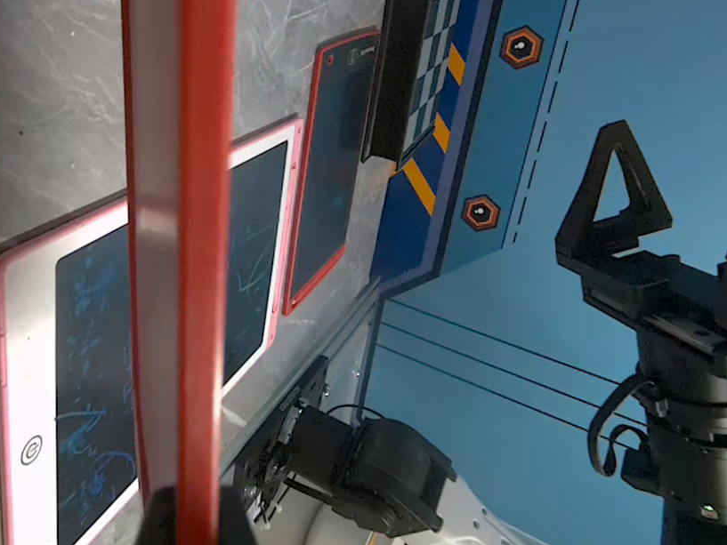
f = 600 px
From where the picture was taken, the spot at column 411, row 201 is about 855 mm away.
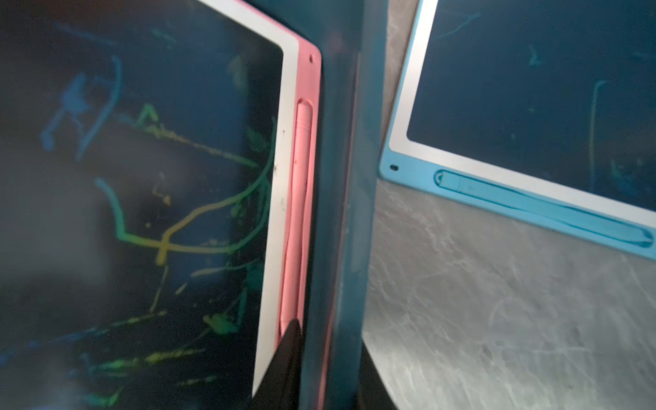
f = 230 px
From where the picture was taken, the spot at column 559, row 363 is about 137 mm away.
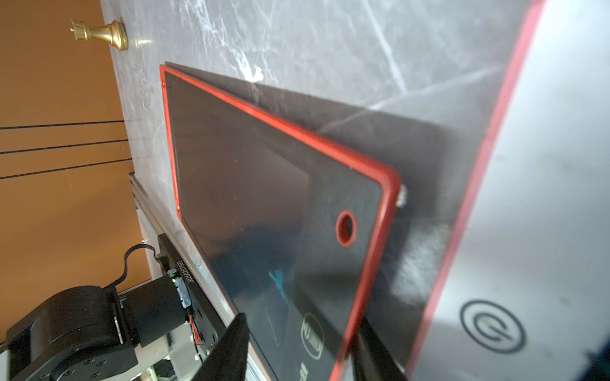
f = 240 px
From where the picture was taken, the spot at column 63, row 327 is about 218 mm away.
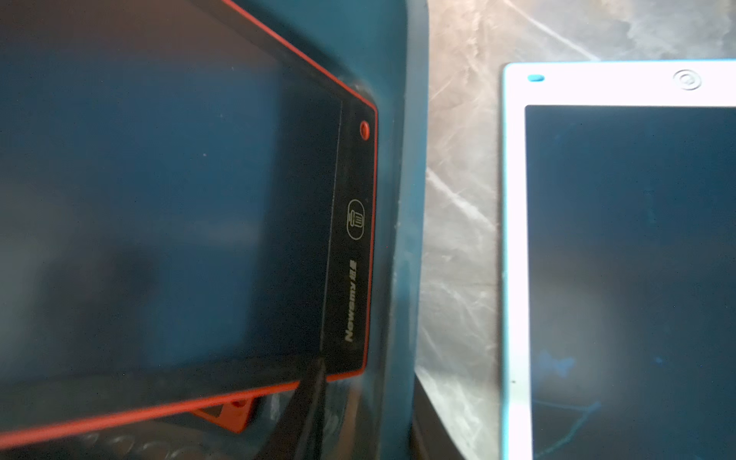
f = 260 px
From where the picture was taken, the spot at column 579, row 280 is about 129 mm away.
